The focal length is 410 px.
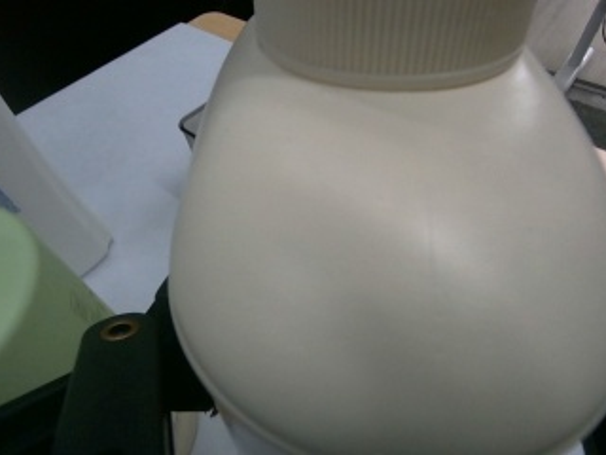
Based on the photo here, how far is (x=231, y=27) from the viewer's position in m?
0.580

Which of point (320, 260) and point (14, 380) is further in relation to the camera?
point (14, 380)

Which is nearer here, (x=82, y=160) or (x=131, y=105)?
(x=82, y=160)

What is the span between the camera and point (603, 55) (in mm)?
1515

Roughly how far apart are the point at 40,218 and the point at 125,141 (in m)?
0.171

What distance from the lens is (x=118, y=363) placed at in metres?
0.070

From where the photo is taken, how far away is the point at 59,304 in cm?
13.8

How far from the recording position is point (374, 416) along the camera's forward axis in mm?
58

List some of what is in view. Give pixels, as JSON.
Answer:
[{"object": "cream bottle", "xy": [400, 247]}]

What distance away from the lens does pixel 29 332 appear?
0.125 metres

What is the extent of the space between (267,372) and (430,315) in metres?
0.025

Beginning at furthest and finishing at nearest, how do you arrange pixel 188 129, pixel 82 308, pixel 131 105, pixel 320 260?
pixel 131 105 → pixel 188 129 → pixel 82 308 → pixel 320 260

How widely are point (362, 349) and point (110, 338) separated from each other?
0.048m

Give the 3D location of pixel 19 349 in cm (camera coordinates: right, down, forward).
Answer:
(-8.3, 3.6, 12.2)

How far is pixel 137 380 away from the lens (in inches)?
2.61

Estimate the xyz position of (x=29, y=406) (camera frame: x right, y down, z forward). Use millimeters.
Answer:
(-49, 32, 76)

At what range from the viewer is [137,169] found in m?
0.406

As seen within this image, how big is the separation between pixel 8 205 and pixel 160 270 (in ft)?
0.363
